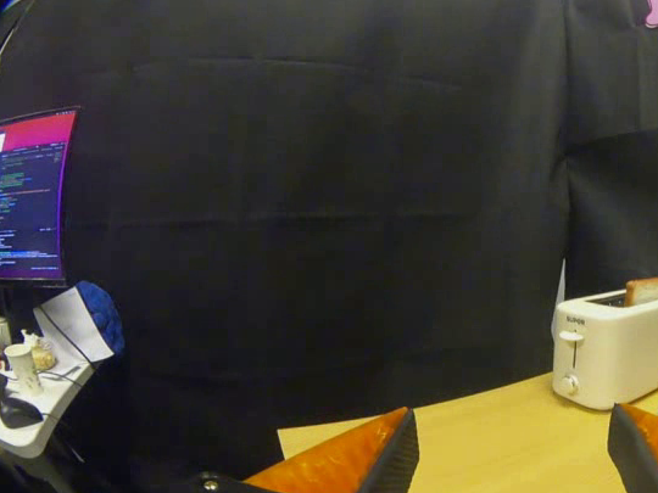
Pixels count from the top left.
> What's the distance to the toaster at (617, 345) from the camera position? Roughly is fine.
367 millimeters.
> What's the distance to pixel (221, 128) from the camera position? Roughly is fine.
707 millimeters.
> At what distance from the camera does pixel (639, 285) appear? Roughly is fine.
396 millimeters.
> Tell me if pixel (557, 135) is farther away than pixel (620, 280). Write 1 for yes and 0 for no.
1
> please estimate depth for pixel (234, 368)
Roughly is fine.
731 millimeters.
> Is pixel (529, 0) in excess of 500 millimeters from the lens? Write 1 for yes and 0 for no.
1
